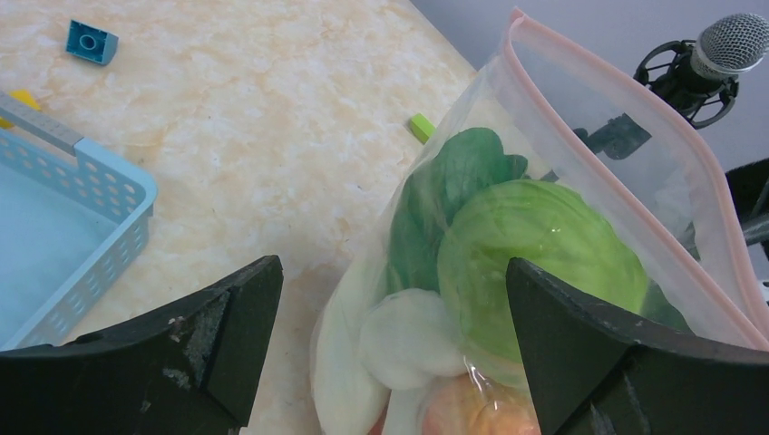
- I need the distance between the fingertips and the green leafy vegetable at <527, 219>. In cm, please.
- 5.4cm.
